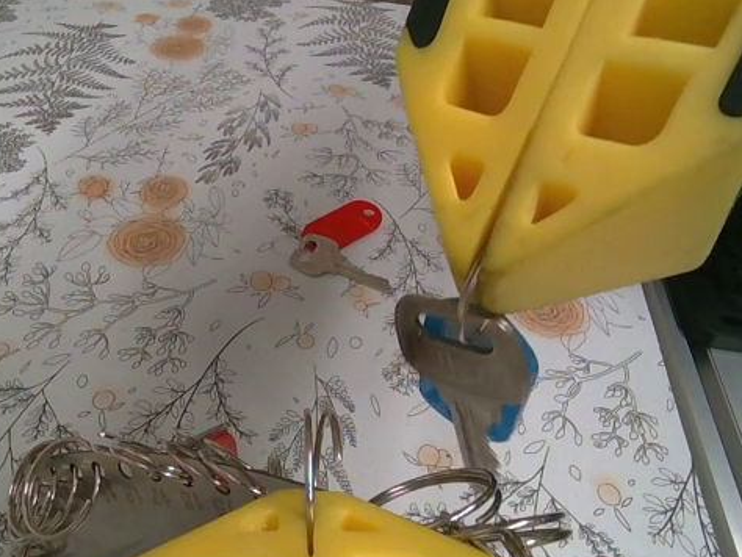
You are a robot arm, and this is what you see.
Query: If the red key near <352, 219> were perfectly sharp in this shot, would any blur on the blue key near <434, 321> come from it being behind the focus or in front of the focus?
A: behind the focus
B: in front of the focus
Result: B
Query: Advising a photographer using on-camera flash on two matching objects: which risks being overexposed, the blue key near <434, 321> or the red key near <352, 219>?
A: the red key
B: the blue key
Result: B
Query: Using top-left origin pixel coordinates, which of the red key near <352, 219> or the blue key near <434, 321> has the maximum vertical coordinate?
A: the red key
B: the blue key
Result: B
